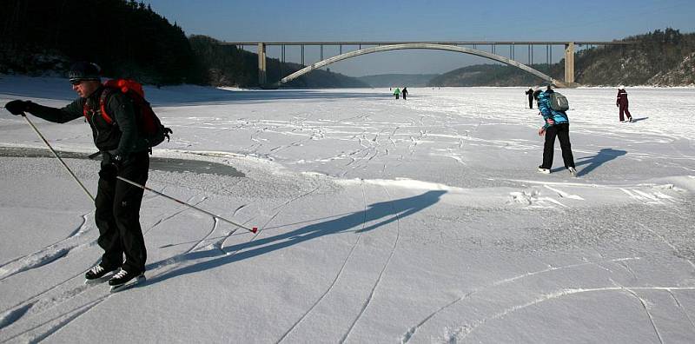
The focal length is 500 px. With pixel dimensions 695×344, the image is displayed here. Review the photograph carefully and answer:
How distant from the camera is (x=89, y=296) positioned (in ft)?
11.2

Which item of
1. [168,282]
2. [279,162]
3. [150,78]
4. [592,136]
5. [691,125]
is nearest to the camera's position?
[168,282]

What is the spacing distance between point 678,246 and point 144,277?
462 cm

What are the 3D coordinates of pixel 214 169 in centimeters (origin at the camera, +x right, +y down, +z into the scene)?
(-225, -4, 835)

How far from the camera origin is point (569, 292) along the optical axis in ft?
11.6

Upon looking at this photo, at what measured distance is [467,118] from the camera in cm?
1934

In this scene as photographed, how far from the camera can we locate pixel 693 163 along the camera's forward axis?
8.89 meters

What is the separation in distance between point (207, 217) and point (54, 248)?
149 cm

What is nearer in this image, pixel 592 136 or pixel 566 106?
pixel 566 106

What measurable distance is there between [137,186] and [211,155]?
6516 mm

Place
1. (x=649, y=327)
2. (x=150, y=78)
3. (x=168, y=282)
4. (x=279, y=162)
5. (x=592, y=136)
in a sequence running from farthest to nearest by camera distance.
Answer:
1. (x=150, y=78)
2. (x=592, y=136)
3. (x=279, y=162)
4. (x=168, y=282)
5. (x=649, y=327)

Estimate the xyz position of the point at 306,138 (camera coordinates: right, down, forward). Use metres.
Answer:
(-1.06, -0.86, 12.73)

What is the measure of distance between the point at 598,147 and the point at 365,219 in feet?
26.6

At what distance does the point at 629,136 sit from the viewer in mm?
13344

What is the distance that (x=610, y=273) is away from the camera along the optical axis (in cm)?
389

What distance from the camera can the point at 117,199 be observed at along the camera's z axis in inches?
139

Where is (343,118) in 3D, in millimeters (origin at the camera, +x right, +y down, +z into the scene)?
(-150, -2045, 18969)

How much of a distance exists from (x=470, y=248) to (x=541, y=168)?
13.6 feet

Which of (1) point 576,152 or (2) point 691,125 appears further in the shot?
(2) point 691,125

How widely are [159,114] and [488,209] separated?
1799 cm

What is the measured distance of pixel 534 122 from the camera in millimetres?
17719

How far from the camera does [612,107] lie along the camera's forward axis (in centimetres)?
2617

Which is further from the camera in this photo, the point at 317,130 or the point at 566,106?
the point at 317,130
